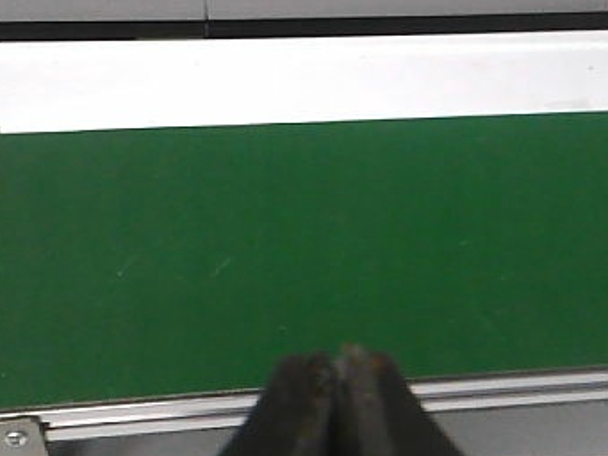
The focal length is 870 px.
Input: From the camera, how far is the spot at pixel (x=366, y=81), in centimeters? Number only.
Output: 55.8
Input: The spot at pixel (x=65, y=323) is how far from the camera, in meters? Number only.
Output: 0.341
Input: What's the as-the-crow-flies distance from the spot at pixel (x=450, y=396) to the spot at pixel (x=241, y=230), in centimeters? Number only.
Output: 11.2
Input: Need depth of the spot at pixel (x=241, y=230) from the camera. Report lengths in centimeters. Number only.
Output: 37.7
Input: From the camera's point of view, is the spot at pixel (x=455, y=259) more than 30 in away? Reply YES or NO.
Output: NO.
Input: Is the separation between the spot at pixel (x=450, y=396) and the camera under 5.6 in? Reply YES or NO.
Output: NO.
